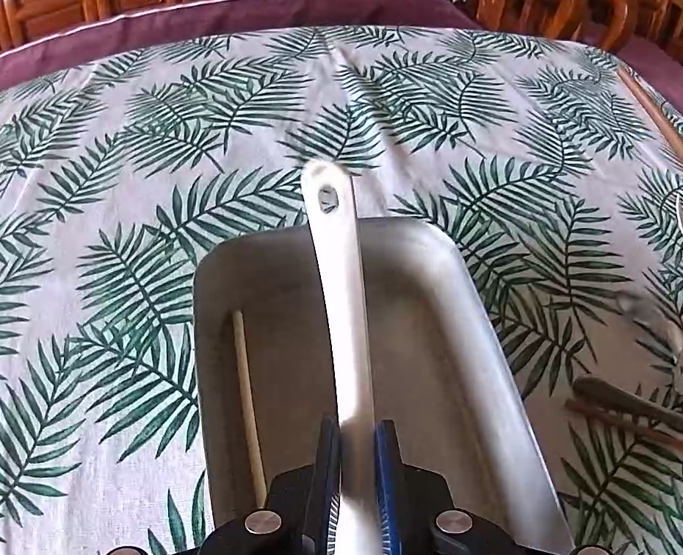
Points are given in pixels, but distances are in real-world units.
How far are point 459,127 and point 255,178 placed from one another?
18.5 cm

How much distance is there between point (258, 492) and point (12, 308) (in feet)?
0.667

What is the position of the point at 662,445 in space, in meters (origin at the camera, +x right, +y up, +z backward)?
(0.188, -0.093, -0.202)

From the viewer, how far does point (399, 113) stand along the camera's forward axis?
0.382 meters

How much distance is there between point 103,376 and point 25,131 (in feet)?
1.066

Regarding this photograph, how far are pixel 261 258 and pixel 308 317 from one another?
43 millimetres

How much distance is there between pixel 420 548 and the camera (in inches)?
2.79

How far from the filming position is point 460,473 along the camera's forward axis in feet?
0.637

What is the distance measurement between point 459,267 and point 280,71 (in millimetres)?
324

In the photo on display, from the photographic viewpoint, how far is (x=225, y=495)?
5.88 inches

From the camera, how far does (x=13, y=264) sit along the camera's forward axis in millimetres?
260

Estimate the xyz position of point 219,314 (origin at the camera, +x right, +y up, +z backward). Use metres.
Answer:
(-0.059, -0.017, -0.211)

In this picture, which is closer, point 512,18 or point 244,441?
point 244,441

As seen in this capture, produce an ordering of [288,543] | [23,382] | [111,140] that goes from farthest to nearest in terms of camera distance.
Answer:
[111,140]
[23,382]
[288,543]

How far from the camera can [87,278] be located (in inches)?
10.03

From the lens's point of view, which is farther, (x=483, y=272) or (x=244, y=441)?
(x=483, y=272)

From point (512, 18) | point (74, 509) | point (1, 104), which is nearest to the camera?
point (74, 509)

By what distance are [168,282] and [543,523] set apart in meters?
0.232

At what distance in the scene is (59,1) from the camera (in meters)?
0.832

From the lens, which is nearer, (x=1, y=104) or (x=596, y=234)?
(x=596, y=234)

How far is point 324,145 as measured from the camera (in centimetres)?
34.4

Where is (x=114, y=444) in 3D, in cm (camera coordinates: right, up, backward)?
(-11.4, -8.0, -19.3)

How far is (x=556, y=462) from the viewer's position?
0.650 feet
